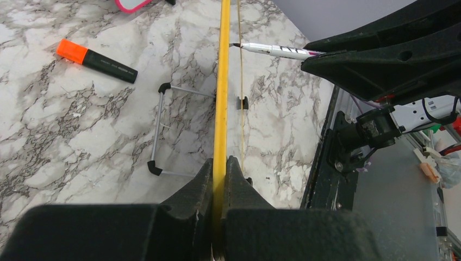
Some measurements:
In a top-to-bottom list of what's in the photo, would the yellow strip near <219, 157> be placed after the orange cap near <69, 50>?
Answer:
yes
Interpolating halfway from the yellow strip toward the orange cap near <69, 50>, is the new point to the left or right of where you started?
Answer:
left
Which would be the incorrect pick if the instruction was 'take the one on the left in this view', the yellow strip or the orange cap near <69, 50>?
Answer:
the yellow strip
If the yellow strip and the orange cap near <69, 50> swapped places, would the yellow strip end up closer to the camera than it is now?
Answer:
no
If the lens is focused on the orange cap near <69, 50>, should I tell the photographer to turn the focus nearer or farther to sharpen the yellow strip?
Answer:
nearer
